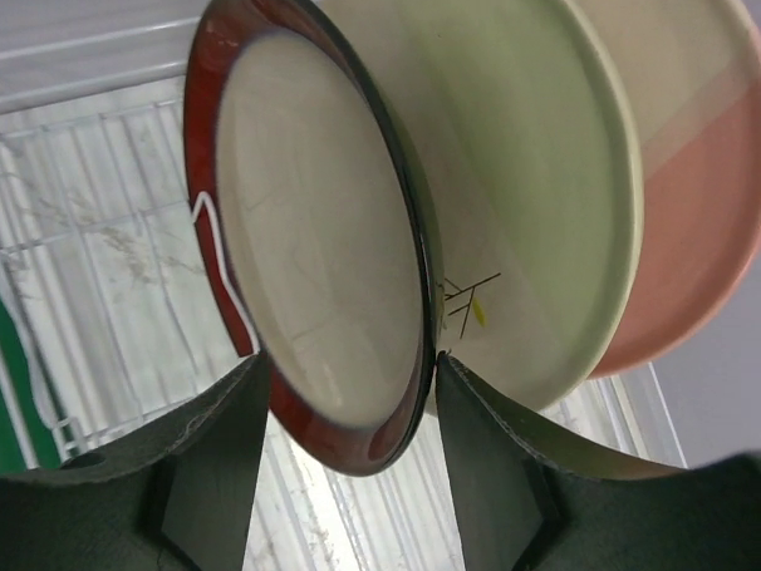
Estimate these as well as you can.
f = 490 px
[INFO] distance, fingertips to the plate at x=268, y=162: 11.9 cm.
